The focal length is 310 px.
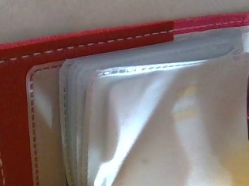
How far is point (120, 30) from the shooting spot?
85 mm

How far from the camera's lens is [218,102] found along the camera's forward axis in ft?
0.338

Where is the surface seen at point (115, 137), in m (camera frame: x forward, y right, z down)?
(0.086, -0.003, 0.012)

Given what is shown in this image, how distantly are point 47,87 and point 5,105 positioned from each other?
12mm

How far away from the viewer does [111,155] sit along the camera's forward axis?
0.289 feet

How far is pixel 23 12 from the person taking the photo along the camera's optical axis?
7.1 centimetres

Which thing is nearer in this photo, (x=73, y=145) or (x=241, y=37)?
(x=73, y=145)

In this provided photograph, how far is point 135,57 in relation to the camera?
84 millimetres

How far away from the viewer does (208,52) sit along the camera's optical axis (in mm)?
96

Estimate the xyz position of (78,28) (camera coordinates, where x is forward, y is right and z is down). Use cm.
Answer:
(8.0, -1.2, -1.7)

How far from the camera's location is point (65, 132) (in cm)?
8.4

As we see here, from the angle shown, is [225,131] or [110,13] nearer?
[110,13]

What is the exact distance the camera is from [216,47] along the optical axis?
98mm

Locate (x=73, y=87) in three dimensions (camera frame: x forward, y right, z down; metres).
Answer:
(0.079, -0.013, -0.001)

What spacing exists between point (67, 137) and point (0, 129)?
19mm

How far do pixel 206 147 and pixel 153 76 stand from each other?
0.036 metres

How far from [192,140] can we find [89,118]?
39 mm

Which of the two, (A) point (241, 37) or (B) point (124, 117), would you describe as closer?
(B) point (124, 117)

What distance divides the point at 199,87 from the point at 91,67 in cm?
3.7

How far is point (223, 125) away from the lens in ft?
0.352
